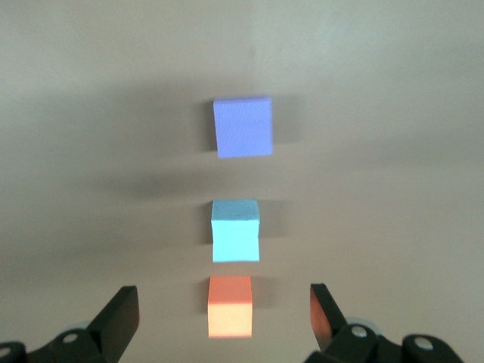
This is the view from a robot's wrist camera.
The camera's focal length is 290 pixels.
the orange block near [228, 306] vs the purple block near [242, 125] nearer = The purple block.
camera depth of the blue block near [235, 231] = 14 inches.
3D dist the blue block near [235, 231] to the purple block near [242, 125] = 5 inches.
